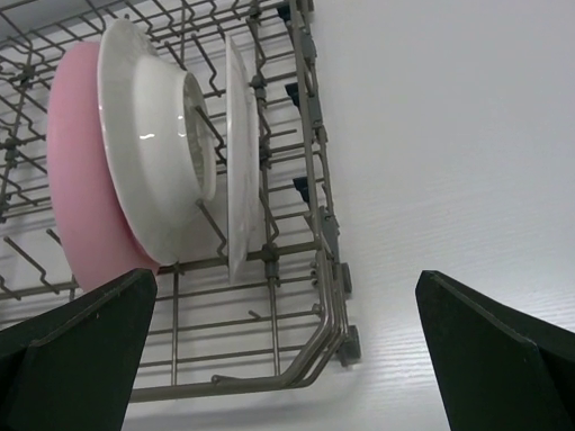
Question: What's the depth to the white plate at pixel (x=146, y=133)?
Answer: 285 millimetres

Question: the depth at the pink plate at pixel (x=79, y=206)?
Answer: 266 millimetres

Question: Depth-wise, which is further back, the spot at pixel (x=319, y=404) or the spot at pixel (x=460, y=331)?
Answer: the spot at pixel (x=319, y=404)

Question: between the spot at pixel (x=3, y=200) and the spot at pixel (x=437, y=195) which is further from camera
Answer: the spot at pixel (x=3, y=200)

